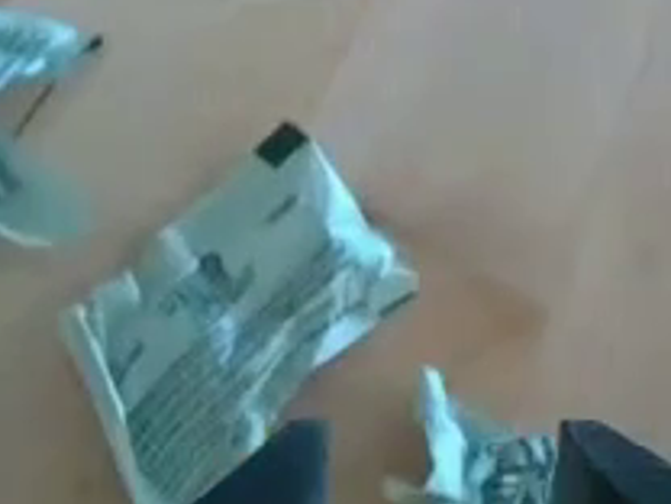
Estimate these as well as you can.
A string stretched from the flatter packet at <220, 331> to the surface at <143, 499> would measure 0.02 m.
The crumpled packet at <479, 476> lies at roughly 0.13 m from the camera.
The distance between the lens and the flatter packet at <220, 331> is 0.13 m.
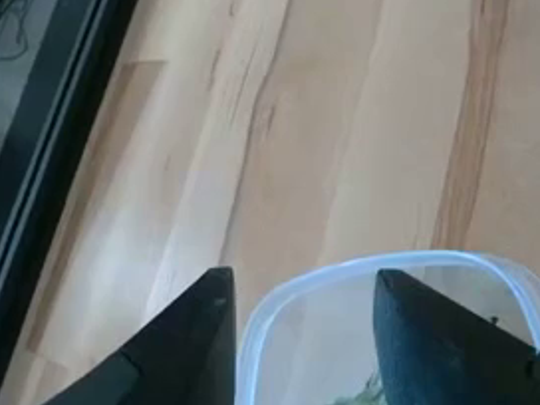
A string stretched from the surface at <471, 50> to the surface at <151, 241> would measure 0.17 m.
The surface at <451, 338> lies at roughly 0.08 m from the camera.
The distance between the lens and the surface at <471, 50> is 0.24 m.
